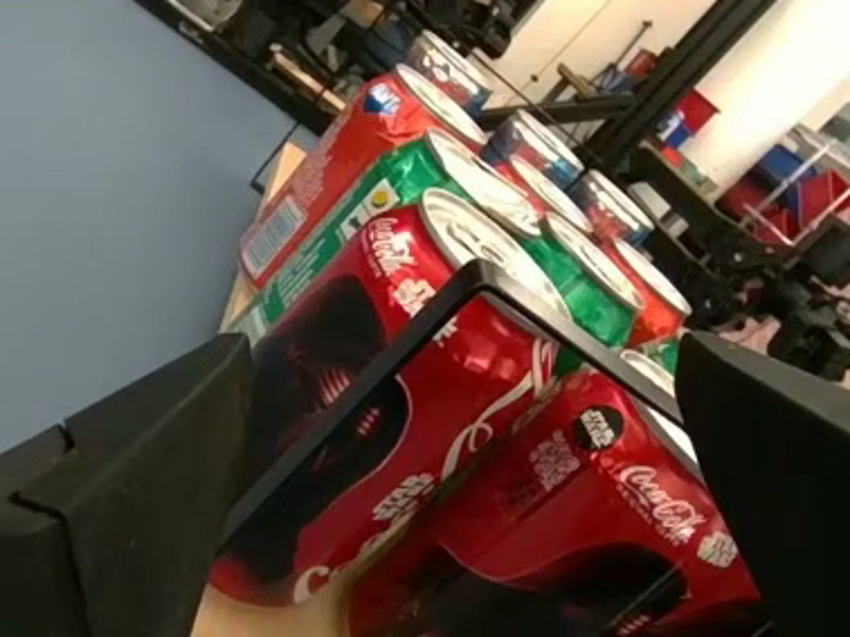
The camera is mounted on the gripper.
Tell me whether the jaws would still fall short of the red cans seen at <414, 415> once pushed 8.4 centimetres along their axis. no
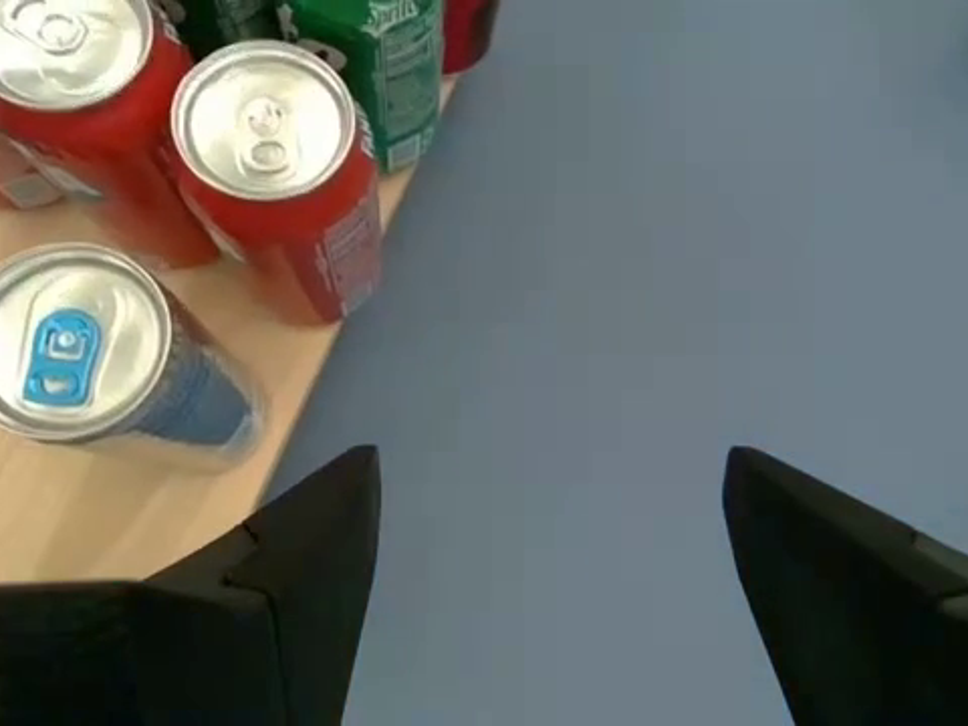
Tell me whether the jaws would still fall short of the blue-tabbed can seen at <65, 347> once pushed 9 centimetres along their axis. no
